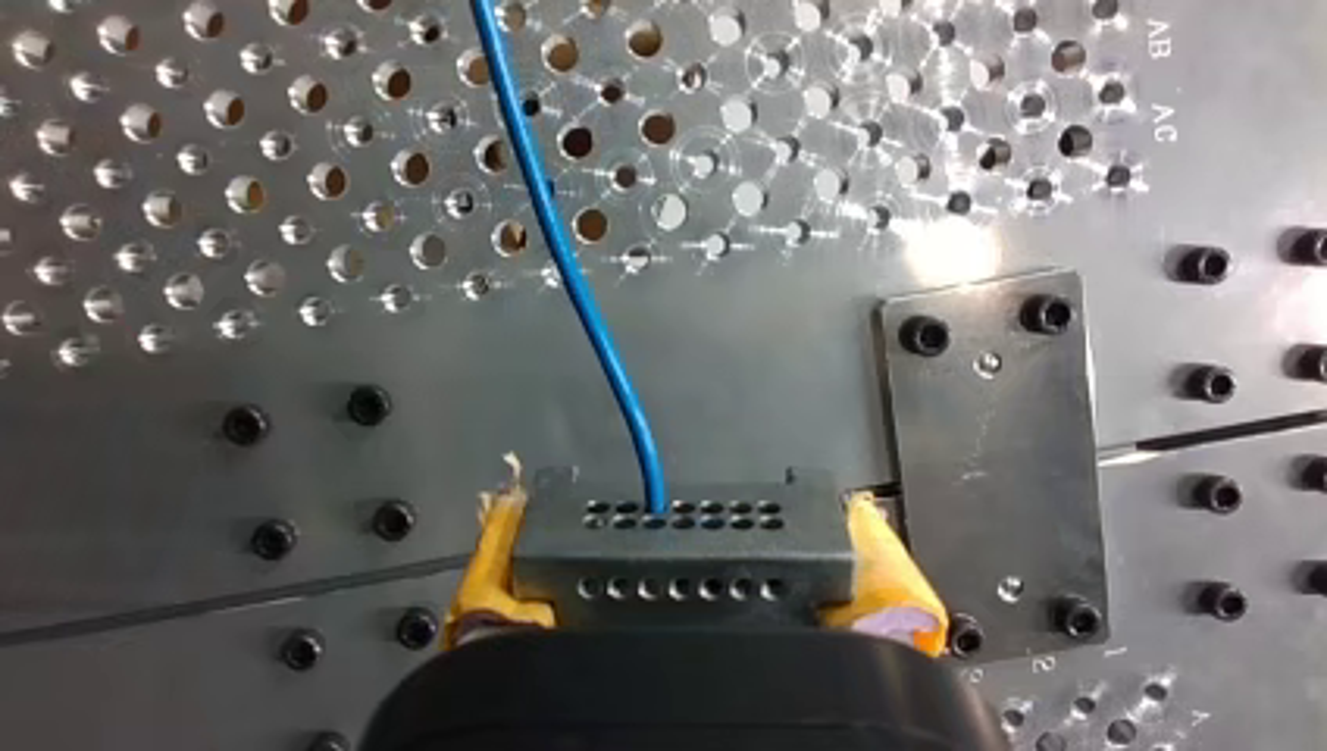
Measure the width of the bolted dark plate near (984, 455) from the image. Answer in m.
0.052 m

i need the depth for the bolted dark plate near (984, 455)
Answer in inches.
9.5 in

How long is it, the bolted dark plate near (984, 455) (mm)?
100 mm

